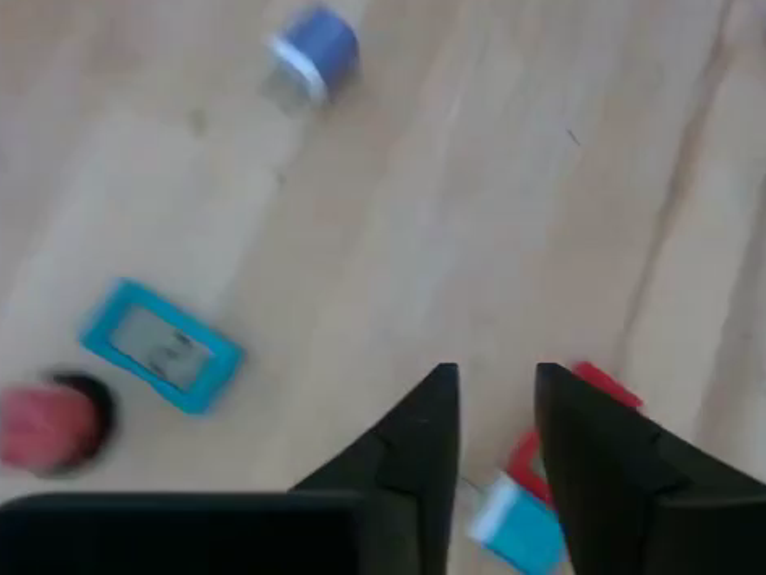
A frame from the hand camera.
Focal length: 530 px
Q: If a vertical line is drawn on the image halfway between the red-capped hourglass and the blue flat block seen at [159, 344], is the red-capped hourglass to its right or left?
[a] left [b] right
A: a
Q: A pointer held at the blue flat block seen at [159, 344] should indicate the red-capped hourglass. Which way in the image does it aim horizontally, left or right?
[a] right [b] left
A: b
